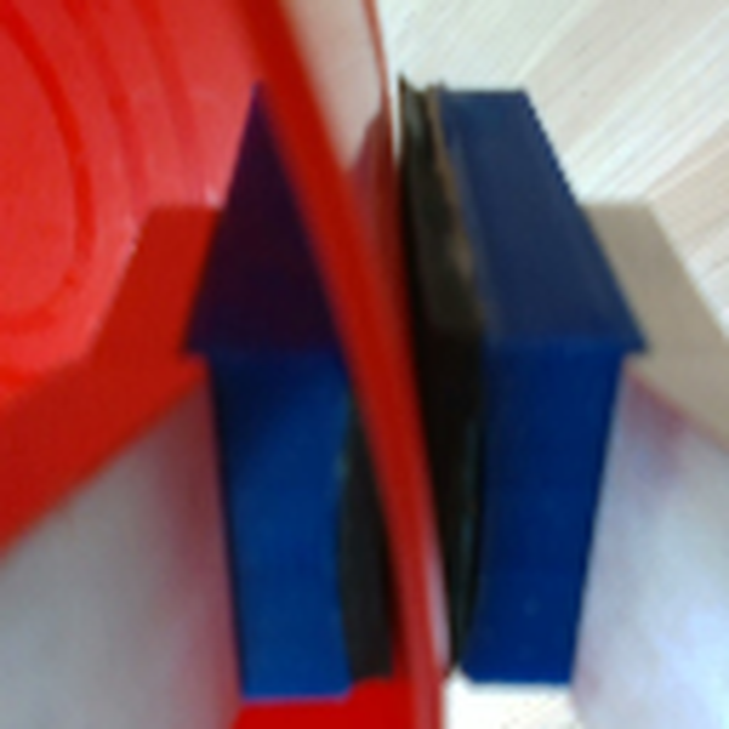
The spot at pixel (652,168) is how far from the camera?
Around 29.0 cm.

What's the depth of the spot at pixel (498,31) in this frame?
Around 28.6 cm.

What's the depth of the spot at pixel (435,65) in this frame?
Around 29.5 cm.

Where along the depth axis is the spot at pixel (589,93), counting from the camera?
Around 28.5 cm.

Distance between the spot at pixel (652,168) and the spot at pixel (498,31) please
Around 7.5 cm.

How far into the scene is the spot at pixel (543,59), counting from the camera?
Around 28.5 cm.

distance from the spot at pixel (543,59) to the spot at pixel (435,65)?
Around 4.4 cm.

